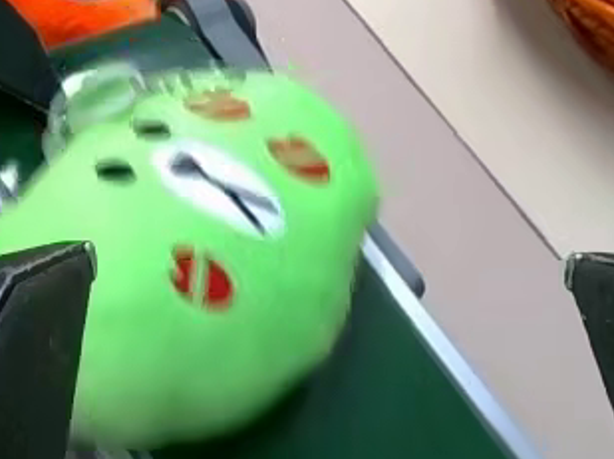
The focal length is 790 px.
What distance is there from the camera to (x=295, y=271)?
0.185m

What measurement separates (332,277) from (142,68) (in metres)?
0.104

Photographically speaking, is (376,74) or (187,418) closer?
(187,418)

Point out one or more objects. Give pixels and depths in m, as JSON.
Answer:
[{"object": "toy", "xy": [181, 261], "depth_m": 0.170}]

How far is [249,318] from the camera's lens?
0.176 meters

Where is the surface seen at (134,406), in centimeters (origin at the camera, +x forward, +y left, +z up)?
(16.3, 3.6, -3.7)

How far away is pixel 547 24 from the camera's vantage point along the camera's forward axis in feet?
1.320

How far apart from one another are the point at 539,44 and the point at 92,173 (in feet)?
0.914

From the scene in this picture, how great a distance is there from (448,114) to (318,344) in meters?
0.192

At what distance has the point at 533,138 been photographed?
1.166ft

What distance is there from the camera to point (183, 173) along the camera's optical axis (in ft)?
0.605

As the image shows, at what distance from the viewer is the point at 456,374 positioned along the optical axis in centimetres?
20.6

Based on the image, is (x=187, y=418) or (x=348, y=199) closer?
(x=187, y=418)

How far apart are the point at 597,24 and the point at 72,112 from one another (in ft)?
0.866

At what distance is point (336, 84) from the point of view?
353 millimetres

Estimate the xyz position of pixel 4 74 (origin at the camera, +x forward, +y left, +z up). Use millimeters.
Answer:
(221, 86, 44)

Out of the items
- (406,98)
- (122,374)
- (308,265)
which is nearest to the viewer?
(122,374)

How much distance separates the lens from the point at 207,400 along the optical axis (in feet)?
0.561
